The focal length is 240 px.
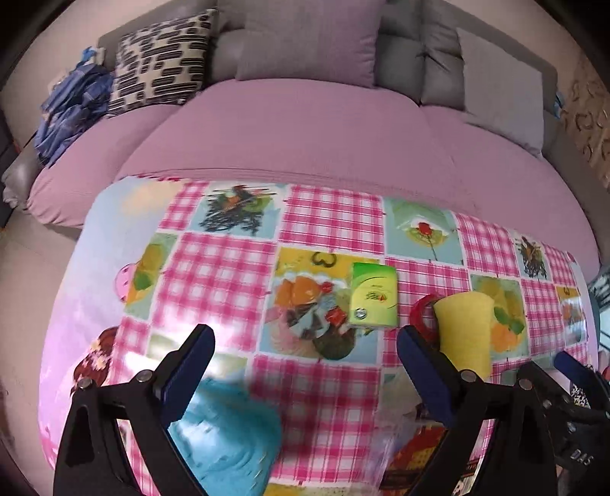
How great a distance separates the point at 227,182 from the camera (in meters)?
0.320

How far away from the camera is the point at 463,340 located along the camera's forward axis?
17.1 centimetres

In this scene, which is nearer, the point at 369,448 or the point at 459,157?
the point at 369,448

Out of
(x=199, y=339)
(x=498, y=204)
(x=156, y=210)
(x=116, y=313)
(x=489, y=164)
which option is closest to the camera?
(x=199, y=339)

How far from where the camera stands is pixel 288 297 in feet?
0.777

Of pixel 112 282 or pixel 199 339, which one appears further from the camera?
pixel 112 282

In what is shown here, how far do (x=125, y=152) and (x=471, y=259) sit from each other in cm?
78.5

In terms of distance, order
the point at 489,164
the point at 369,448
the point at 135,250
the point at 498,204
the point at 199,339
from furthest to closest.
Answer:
the point at 489,164 → the point at 498,204 → the point at 135,250 → the point at 369,448 → the point at 199,339

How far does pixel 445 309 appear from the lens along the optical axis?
0.597ft

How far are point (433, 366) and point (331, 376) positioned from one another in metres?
0.145

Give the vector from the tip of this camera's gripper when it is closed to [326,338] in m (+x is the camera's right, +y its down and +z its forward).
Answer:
(0.022, 0.039, 0.088)

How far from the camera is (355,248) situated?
10.48 inches

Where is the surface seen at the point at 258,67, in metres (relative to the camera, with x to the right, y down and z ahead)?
(-0.137, -0.586, 0.511)

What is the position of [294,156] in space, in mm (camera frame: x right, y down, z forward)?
(-16, -179, 365)

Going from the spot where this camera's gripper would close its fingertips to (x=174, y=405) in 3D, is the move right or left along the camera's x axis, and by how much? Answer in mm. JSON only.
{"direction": "left", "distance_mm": 48}

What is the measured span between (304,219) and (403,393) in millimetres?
228

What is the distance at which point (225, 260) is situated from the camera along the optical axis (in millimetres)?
254

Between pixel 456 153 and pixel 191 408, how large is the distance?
0.673m

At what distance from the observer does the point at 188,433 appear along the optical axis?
3.97 inches

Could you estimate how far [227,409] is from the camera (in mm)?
113

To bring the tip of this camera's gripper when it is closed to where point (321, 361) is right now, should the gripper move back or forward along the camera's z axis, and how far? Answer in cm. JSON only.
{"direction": "forward", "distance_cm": 7.8}

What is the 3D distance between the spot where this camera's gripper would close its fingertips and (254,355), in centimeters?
10.6

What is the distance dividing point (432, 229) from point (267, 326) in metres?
0.244

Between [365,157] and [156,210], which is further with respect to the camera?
[365,157]

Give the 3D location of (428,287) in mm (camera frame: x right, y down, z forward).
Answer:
(145, 28, 245)

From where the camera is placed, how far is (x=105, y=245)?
0.851 feet

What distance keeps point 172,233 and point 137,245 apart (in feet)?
0.185
